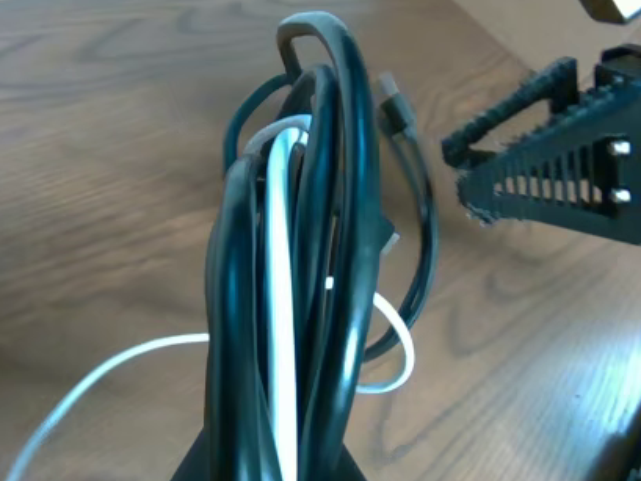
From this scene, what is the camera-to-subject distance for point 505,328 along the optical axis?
0.54 metres

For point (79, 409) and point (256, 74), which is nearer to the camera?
point (79, 409)

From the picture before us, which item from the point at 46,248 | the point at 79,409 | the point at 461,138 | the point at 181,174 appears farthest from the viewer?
the point at 181,174

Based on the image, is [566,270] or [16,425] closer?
[16,425]

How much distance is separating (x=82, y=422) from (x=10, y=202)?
0.19 metres

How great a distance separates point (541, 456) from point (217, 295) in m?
0.49

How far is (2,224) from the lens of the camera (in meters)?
0.37

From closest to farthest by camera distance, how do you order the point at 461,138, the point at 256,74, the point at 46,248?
the point at 461,138
the point at 46,248
the point at 256,74

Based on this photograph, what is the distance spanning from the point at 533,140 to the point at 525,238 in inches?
16.95

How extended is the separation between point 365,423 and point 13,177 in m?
0.35

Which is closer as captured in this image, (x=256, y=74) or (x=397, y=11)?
(x=256, y=74)

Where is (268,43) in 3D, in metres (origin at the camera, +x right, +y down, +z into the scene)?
(-0.067, -0.250, 0.646)

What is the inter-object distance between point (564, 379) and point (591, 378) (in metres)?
0.04

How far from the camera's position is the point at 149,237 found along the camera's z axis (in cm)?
42.0

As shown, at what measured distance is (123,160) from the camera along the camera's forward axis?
0.45 meters

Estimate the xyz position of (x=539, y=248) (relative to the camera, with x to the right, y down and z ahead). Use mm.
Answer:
(259, 10, 633)

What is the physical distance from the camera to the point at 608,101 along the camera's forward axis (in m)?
0.22

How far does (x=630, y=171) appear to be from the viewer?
22.0cm

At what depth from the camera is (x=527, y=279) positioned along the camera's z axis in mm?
592

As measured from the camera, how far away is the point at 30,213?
0.39m

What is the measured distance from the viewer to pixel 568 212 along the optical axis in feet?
0.78

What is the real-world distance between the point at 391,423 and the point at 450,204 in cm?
28.6

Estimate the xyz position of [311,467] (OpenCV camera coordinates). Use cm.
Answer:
(-0.1, 3.1, 7.0)
